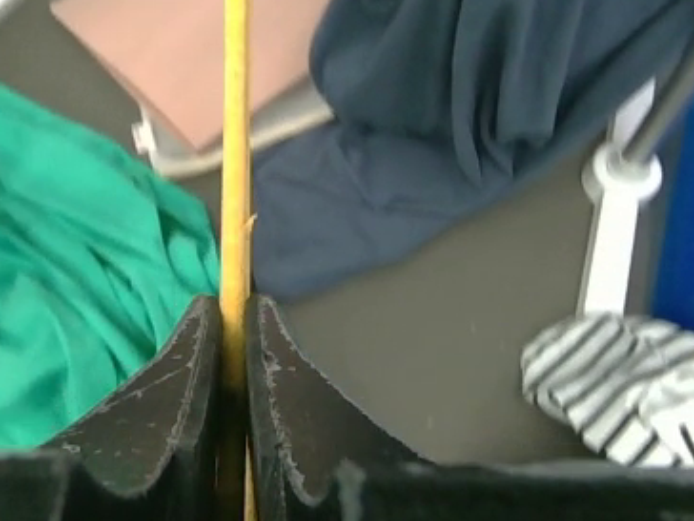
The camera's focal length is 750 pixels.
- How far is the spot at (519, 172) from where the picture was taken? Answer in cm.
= 59.5
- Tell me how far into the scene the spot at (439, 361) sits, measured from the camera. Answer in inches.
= 23.4
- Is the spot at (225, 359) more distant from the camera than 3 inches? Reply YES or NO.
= YES.
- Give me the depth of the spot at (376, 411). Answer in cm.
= 57.4
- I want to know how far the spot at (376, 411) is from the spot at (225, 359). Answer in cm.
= 48.1
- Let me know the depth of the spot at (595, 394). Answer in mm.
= 518
